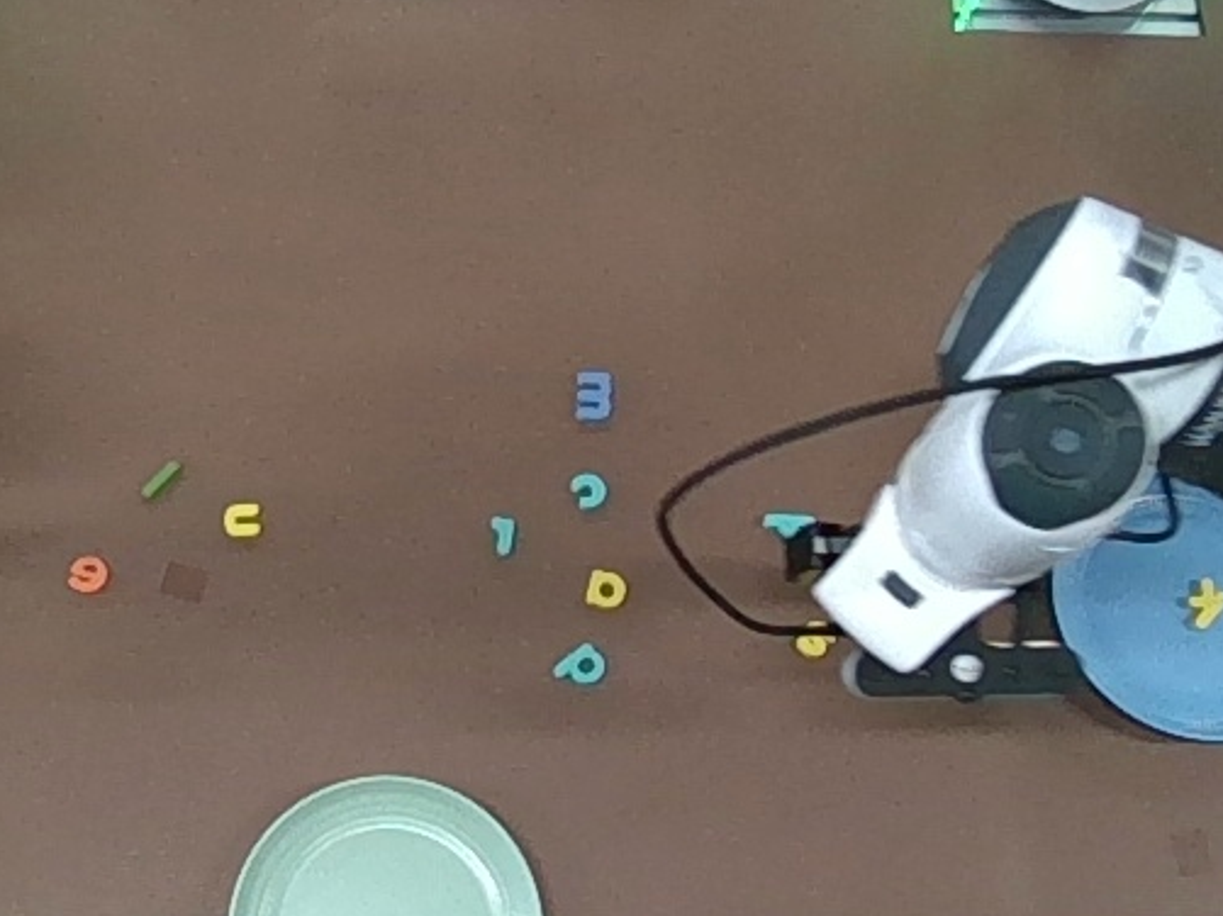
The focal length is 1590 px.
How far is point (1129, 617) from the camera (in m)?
1.09
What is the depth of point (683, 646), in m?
1.09
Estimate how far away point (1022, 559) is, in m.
0.70
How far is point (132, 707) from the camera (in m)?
1.08
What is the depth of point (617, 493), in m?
1.13
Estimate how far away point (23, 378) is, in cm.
116.0
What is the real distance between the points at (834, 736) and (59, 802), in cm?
52.1
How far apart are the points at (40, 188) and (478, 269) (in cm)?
34.1
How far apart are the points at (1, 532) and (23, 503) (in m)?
0.03
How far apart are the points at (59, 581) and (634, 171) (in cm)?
53.0
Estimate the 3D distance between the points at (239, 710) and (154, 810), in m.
0.09
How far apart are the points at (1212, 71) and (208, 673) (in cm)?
90.4
